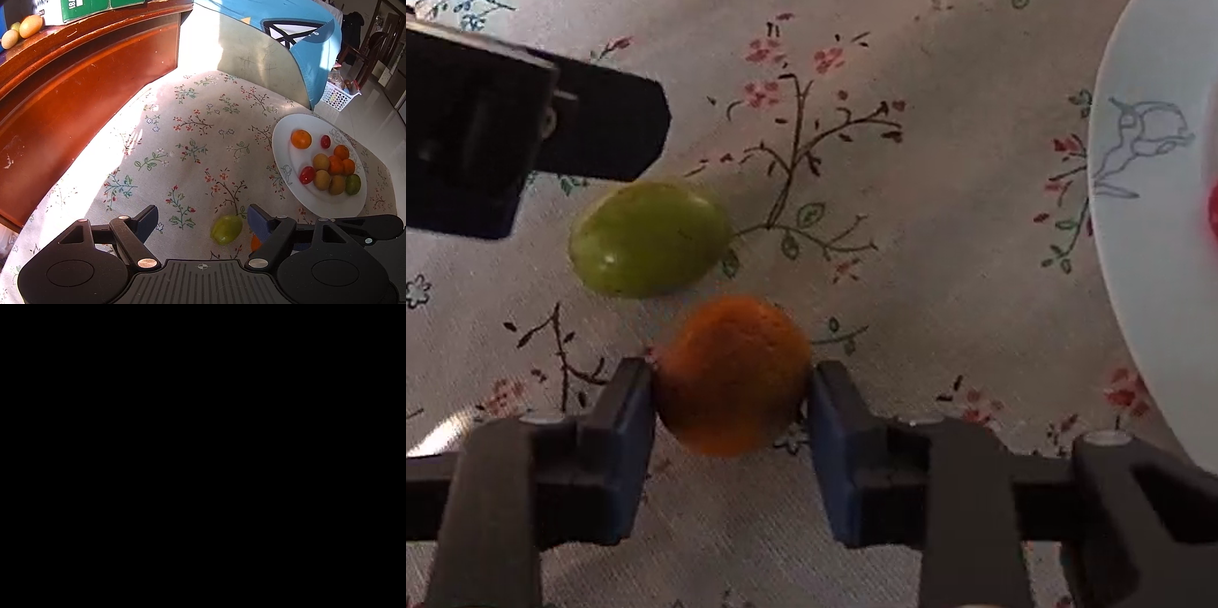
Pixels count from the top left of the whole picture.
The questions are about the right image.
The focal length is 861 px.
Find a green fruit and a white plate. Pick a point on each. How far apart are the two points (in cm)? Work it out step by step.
Green fruit: at (650, 238), depth ~ 18.5 cm
White plate: at (1176, 49), depth ~ 18.9 cm
Difference in the image plane ~ 13.5 cm
Depth difference = 18.9 - 18.5 = 0.4 cm
Distance = sqrt(difference in the image plane**2 + depth difference**2) = sqrt(13.5**2 + 0.4**2) = 13.5 cm
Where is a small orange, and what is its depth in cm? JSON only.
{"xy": [732, 369], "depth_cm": 13.0}
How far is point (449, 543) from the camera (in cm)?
6.8
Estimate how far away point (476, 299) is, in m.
0.21
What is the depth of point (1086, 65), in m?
0.21
